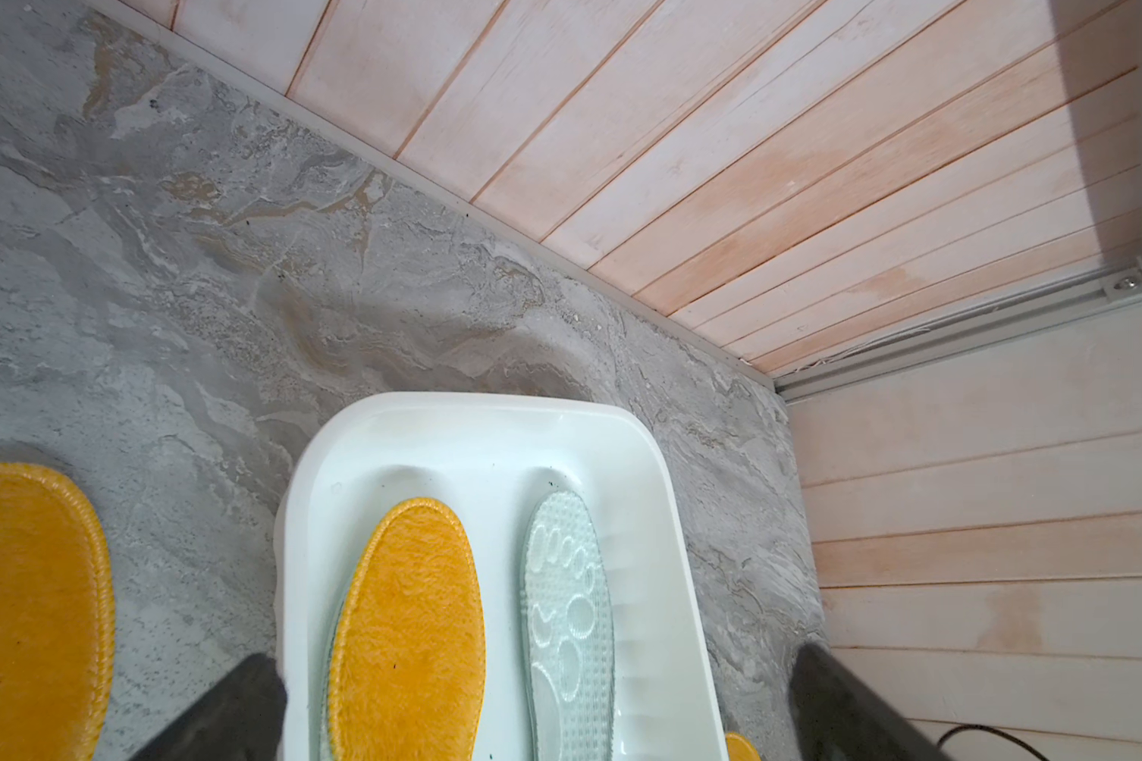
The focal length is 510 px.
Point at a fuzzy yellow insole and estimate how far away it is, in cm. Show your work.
Pixel: (406, 670)
Edges: (330, 662), (484, 662)
Size in the image = 484 - 330 = 154 px
True size: about 7.5 cm
Depth = focal length * true size / size in the image = 510 * 7.5 / 154 = 24.8 cm
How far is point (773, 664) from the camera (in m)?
0.498
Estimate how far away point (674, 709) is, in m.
0.314
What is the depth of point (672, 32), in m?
0.308
